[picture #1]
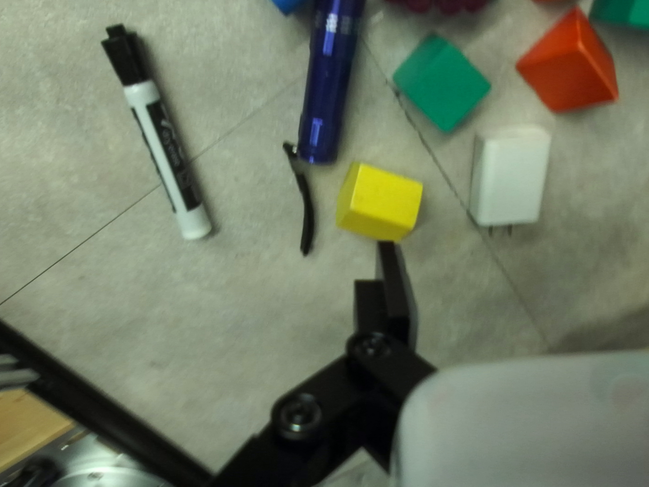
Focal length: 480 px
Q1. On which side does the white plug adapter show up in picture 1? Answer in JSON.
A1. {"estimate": "right"}

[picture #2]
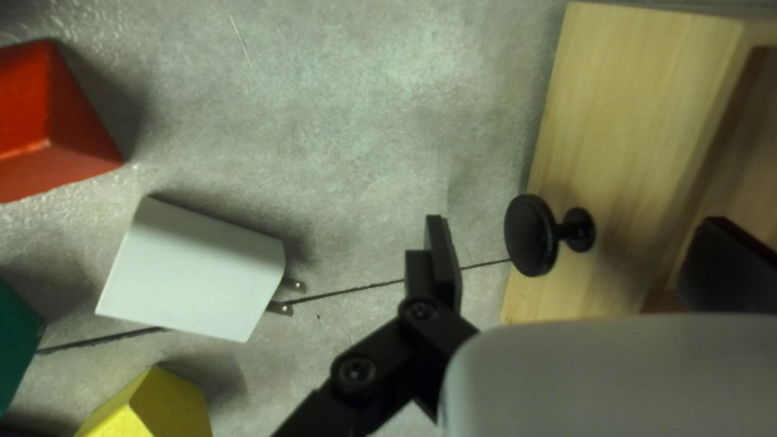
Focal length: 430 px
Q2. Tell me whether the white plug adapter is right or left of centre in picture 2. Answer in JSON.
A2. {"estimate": "left"}

